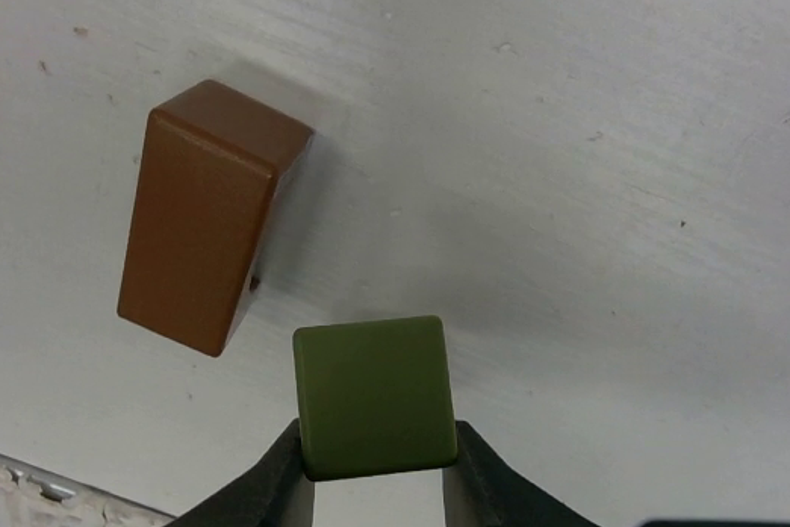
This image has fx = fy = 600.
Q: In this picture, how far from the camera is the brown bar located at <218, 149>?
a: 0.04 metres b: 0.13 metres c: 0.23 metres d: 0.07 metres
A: b: 0.13 metres
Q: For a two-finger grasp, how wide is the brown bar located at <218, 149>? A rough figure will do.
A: 0.03 metres
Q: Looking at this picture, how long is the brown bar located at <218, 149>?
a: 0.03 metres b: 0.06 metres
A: b: 0.06 metres
